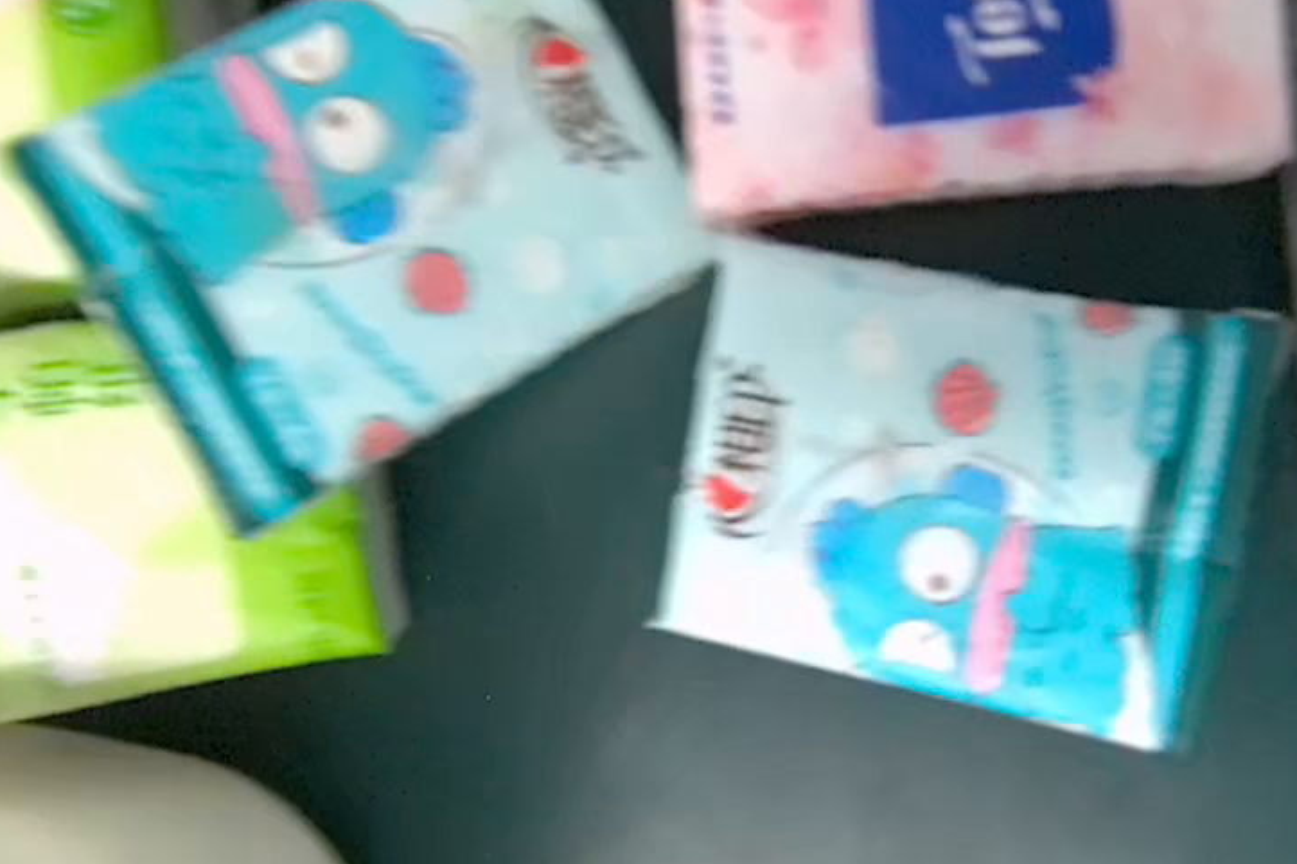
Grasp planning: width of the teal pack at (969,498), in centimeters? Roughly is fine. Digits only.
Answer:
7
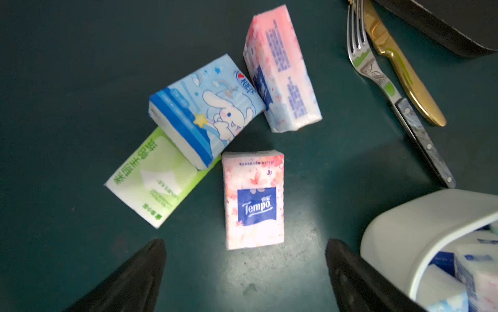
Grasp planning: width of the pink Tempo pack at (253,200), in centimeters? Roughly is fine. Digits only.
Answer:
4
